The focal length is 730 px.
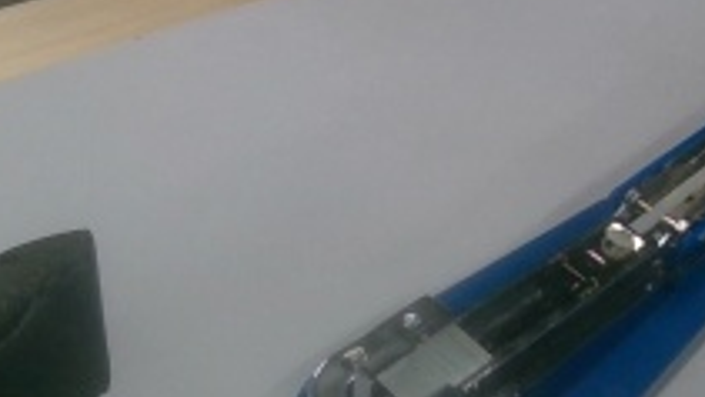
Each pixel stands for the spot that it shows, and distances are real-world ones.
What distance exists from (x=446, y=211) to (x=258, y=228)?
0.199 ft

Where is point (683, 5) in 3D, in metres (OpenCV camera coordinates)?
(0.163, -0.095, 0.356)

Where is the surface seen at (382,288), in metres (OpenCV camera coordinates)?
(0.009, 0.026, 0.211)

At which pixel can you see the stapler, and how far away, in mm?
(566, 328), 169 mm

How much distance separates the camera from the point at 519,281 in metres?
0.172

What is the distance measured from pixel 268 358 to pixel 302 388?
2.0cm

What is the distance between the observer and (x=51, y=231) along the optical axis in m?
0.222

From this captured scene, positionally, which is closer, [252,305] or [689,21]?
[252,305]

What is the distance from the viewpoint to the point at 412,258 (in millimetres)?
221

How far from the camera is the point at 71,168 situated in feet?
0.804

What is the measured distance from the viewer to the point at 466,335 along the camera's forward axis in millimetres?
157

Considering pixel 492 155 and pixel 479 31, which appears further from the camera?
pixel 479 31

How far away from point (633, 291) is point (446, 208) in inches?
2.80

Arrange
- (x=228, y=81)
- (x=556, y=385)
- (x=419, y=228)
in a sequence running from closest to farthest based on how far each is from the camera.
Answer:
(x=556, y=385)
(x=419, y=228)
(x=228, y=81)

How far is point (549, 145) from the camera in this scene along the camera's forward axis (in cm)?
26.7

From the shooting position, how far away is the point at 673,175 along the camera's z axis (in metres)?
0.205

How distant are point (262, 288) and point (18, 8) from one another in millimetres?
248

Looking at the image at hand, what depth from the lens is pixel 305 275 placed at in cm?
21.4
